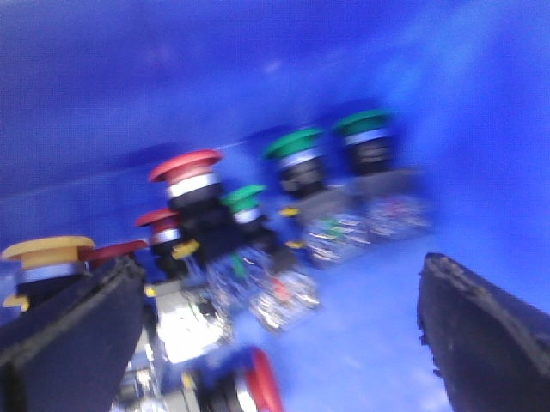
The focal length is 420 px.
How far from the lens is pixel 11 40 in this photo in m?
0.126

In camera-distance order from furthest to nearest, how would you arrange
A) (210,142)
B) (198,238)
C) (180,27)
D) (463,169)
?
(210,142)
(463,169)
(198,238)
(180,27)

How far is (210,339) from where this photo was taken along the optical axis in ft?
0.689

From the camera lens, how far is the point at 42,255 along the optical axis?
7.09 inches

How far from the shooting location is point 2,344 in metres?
0.065

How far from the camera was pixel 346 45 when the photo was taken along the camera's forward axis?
18.3cm

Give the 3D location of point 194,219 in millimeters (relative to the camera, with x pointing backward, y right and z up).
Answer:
(-196, -38, -15)

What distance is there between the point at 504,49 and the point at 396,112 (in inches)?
3.44

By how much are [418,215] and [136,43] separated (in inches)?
6.67

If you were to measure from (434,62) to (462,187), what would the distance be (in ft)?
0.219

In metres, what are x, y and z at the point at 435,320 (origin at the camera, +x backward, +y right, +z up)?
(-0.095, 0.036, -0.030)

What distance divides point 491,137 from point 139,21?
155mm

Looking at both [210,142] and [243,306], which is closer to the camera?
[243,306]

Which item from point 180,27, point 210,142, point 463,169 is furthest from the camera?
point 210,142

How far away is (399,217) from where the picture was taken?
0.753 feet

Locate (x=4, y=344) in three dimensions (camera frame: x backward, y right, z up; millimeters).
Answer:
(-65, -41, -24)

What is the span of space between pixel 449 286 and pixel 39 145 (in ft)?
0.597

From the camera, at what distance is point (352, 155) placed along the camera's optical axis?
24.6cm

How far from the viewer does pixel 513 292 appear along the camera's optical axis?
0.680ft

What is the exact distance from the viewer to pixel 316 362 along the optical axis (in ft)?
0.772

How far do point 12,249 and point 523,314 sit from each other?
0.187 metres

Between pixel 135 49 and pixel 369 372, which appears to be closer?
pixel 135 49
